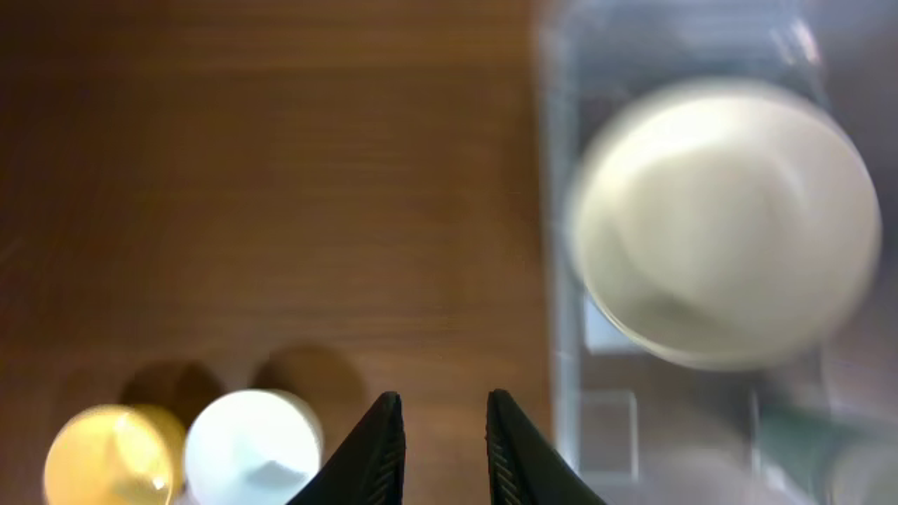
- the white dish at pixel (724, 230) horizontal side vs hand: right
- fingertips to the white dish at pixel (724, 230) along approach axis: 0.264 m
